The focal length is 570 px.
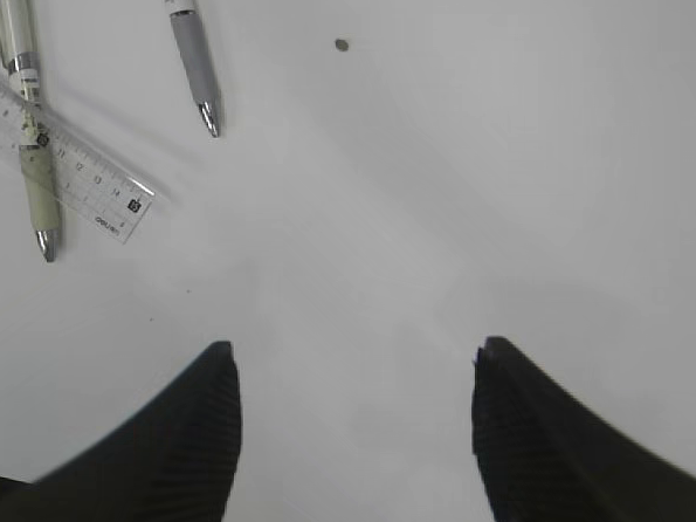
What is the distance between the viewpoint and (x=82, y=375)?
0.985 ft

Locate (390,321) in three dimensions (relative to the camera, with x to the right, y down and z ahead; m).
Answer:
(0.022, 0.031, 0.296)

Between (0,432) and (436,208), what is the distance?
0.828 ft

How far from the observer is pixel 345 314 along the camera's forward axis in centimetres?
29.5

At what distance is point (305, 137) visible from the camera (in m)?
0.274

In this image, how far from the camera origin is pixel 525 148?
27.7 centimetres

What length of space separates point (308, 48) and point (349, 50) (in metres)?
0.019

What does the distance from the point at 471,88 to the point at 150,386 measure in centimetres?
22.0

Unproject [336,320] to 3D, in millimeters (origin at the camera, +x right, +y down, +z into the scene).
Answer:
(-6, 30, 295)

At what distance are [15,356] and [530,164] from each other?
0.274 m

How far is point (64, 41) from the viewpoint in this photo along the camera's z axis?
0.863 ft

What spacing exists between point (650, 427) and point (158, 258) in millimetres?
272

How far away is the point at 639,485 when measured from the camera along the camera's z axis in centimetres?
7.0

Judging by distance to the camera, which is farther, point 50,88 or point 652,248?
point 652,248

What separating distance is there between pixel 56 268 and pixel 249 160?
10.9cm

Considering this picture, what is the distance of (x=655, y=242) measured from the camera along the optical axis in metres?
0.288

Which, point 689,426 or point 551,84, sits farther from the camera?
point 689,426

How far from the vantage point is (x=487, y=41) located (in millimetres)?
265

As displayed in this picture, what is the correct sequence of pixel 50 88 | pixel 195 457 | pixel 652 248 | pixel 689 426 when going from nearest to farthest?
pixel 195 457 → pixel 50 88 → pixel 652 248 → pixel 689 426

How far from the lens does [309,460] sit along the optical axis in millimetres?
313

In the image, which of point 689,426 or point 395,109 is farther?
point 689,426

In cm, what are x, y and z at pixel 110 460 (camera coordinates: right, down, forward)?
(-3.1, 2.6, 7.8)

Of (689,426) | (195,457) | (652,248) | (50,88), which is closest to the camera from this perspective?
(195,457)
